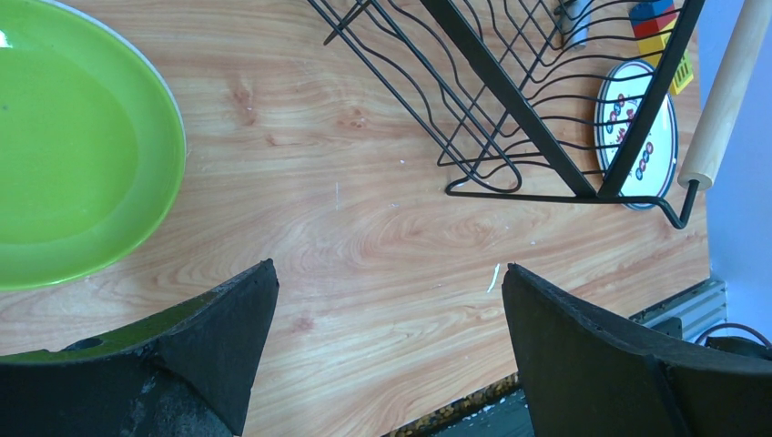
14 cm forward along the gripper axis — would that still leave it short of the dish rack seen at (481, 64)?
No.
Is the wooden handle seen at (727, 91) sitting left or right of the fingertips?
right
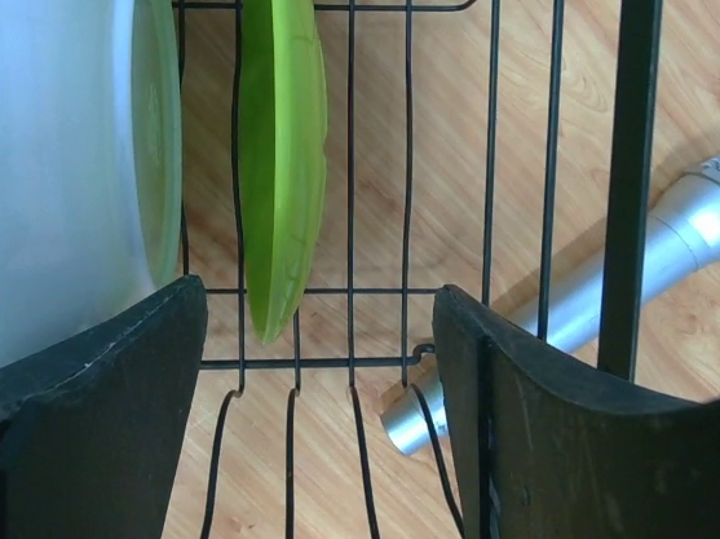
1.9 cm forward along the gripper axis — would that still leave it short of the lime-green plate seen at (282, 76)?
Yes.
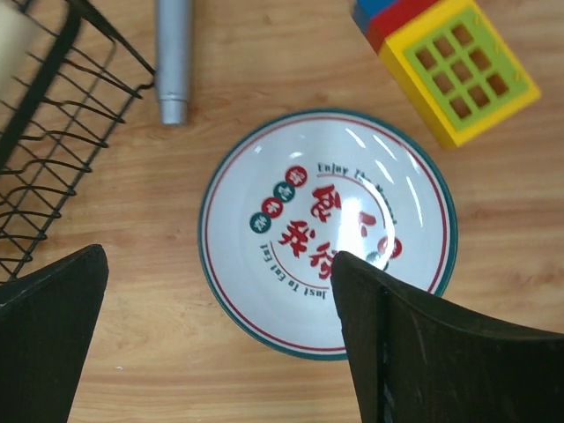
30 cm forward along the gripper axis — would that still leave it short of the white plate seen at (328, 176)?
No.
